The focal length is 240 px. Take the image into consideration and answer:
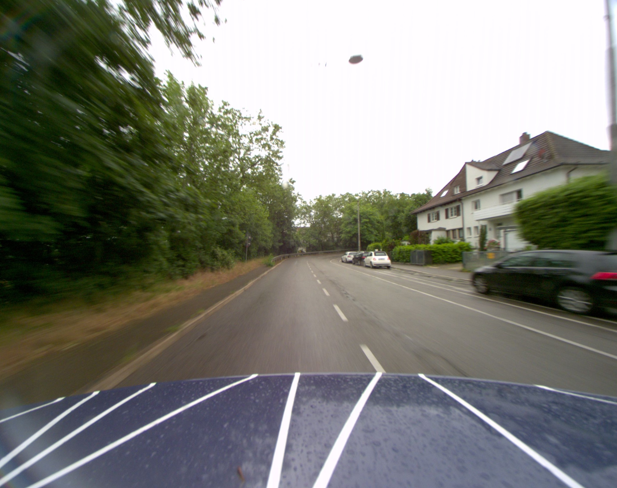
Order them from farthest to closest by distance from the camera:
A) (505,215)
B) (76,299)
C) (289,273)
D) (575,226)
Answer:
(505,215), (289,273), (575,226), (76,299)

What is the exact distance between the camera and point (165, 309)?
644 cm

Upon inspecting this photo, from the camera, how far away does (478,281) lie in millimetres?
8251

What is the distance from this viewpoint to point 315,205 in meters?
68.4

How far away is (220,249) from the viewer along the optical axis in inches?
700

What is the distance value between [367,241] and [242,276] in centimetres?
3558

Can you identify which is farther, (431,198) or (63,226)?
(431,198)

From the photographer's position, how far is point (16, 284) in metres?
4.66

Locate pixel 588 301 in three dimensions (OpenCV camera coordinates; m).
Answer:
(5.85, 1.21, 5.30)

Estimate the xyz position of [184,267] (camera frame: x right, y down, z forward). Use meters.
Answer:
(-6.01, 1.11, 11.31)

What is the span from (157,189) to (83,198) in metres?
1.46

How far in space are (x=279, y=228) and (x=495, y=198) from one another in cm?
3089

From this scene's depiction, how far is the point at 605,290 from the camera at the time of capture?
5.14 meters

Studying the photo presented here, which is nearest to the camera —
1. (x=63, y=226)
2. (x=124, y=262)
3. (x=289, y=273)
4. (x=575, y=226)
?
(x=63, y=226)

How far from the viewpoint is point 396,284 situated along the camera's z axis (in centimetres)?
1179

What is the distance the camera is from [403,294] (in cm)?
902

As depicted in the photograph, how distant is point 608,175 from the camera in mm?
7946

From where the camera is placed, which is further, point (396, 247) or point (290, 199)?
point (290, 199)

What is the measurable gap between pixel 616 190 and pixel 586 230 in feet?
4.28

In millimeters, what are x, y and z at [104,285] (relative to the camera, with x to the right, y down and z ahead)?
(-5529, 1109, 6229)

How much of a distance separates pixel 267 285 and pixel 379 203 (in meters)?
64.8

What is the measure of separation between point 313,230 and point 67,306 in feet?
190

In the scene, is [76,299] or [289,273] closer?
[76,299]
